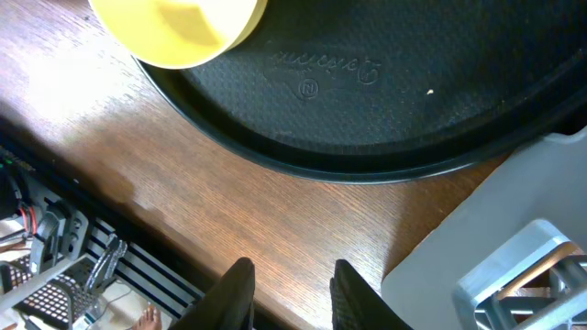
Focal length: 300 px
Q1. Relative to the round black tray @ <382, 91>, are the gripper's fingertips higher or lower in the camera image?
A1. Lower

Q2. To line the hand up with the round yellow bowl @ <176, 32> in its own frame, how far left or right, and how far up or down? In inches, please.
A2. Left by 3.3 inches, then up by 2.7 inches

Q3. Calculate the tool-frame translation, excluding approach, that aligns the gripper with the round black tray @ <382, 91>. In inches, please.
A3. Right by 2.4 inches, then up by 1.3 inches

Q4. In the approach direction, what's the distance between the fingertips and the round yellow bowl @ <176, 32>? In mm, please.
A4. Roughly 162 millimeters

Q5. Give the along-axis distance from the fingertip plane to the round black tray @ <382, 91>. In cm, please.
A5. Roughly 13.0 centimeters

